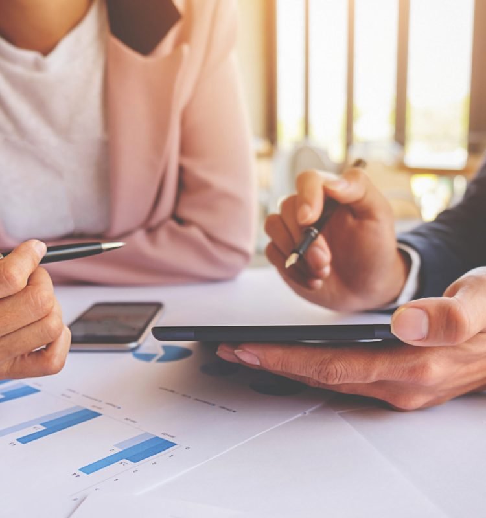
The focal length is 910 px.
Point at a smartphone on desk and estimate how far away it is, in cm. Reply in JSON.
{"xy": [114, 326], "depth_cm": 79.6}
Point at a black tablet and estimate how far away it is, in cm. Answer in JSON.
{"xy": [272, 333], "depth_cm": 61.5}
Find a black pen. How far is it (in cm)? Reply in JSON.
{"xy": [317, 226], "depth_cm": 83.7}
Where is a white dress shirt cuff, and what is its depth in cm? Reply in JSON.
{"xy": [410, 280], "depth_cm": 87.6}
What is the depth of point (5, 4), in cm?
95.3
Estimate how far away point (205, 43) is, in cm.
102.0
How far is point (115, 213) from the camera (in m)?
1.005
